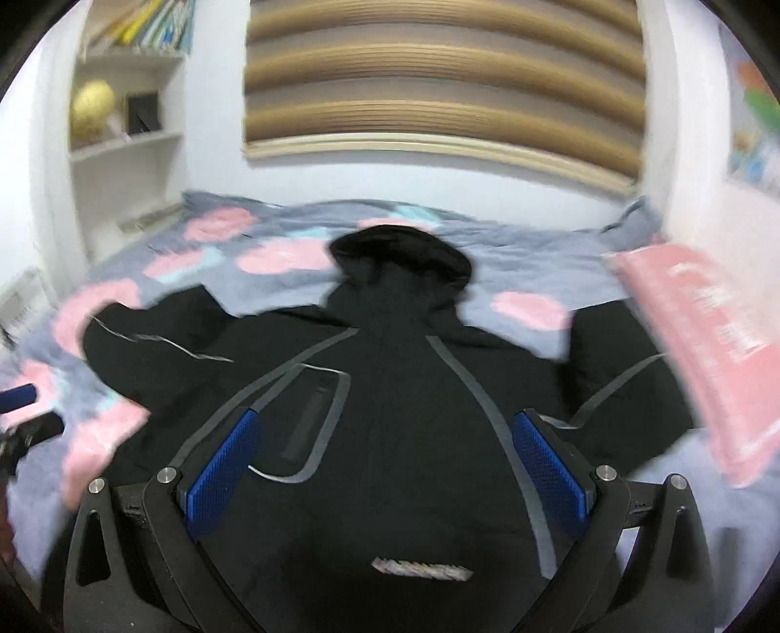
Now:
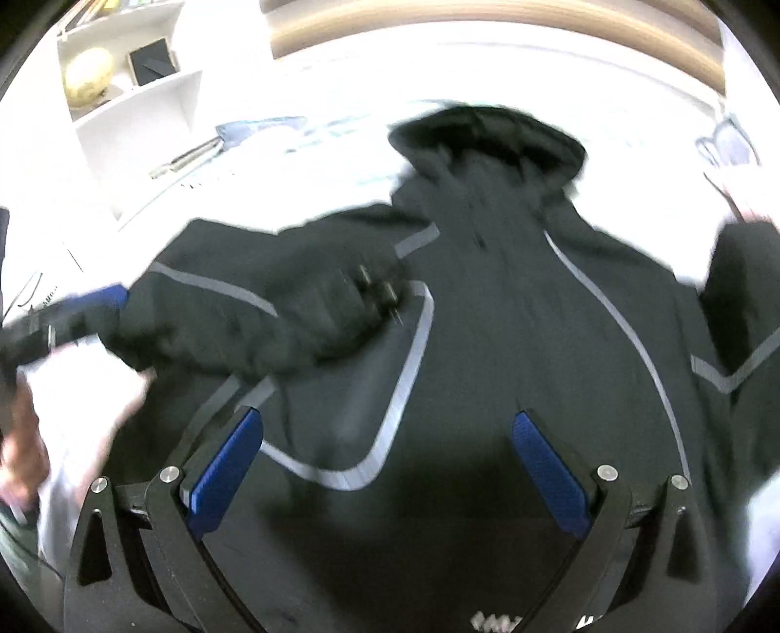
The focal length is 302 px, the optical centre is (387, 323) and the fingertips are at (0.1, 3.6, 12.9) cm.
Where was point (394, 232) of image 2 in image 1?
[323, 328]
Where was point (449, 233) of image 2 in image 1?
[362, 331]
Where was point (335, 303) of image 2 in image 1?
[276, 373]
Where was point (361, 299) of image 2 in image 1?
[296, 372]
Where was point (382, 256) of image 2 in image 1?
[313, 345]
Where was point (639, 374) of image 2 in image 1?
[490, 434]
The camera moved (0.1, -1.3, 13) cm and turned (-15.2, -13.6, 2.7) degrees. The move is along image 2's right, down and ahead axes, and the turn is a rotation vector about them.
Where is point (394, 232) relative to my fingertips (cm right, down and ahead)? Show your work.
Match in image 1: (323, 328)
Lens distortion: too large to triangulate
Depth by eye ≈ 30.7 cm
Right of the camera ≈ 0.7 cm
Down from the camera ≈ -9.7 cm
From the fingertips = (right, down, depth) − fingertips = (0.7, -9.7, 30.7) − (0.1, 3.6, 12.9) = (0.6, -13.3, 17.8) cm
Between the fingers? no
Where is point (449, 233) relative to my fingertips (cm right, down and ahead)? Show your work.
Match in image 1: (362, 331)
Lens distortion: too large to triangulate
Depth by eye ≈ 28.8 cm
Right of the camera ≈ 6.1 cm
Down from the camera ≈ -9.0 cm
From the fingertips = (right, down, depth) − fingertips = (6.1, -9.0, 28.8) − (0.1, 3.6, 12.9) = (6.0, -12.6, 15.9) cm
Between the fingers? no
